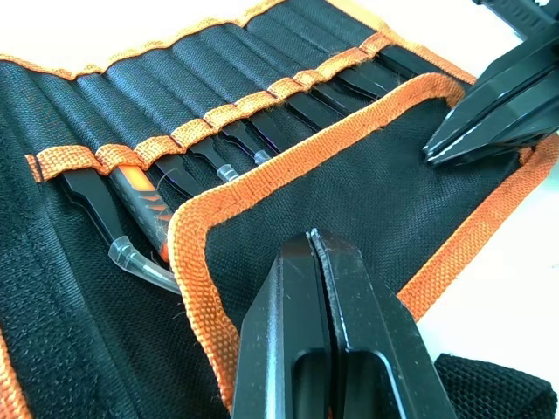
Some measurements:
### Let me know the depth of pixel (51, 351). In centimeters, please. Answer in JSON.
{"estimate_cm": 7.2}

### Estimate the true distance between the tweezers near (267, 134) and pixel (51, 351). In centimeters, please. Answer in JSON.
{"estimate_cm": 9.1}

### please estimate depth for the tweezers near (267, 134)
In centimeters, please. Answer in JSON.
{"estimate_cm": 12.7}

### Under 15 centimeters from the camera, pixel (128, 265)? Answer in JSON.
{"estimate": true}

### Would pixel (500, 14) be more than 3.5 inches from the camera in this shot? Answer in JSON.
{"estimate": true}

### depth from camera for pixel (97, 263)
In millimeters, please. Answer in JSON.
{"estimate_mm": 88}

